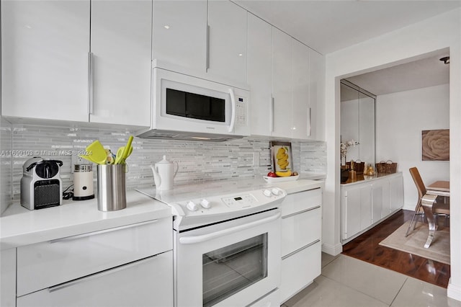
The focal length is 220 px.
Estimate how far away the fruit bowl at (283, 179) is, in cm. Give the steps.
Opposite edges: (264, 179), (298, 178)
Real size ≈ 33.0 cm
Apparent size = √((298 - 264)² + (179 - 178)²) = 34 px
Depth = focal length · real size / apparent size = 220 · 33.0 / 34 = 213.5 cm
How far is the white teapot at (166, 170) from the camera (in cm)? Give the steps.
Opposite edges: (164, 154), (164, 191)
Real size ≈ 25.9 cm
Apparent size = 191 - 154 = 37 px
Depth = focal length · real size / apparent size = 220 · 25.9 / 37 = 154.0 cm
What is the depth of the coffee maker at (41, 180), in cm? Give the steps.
Opposite edges: (38, 156), (38, 209)
Real size ≈ 26.7 cm
Apparent size = 209 - 156 = 53 px
Depth = focal length · real size / apparent size = 220 · 26.7 / 53 = 110.8 cm
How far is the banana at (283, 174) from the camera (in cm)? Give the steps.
Opposite edges: (275, 174), (291, 173)
Real size ≈ 16.1 cm
Apparent size = √((291 - 275)² + (174 - 173)²) = 16 px
Depth = focal length · real size / apparent size = 220 · 16.1 / 16 = 221.4 cm
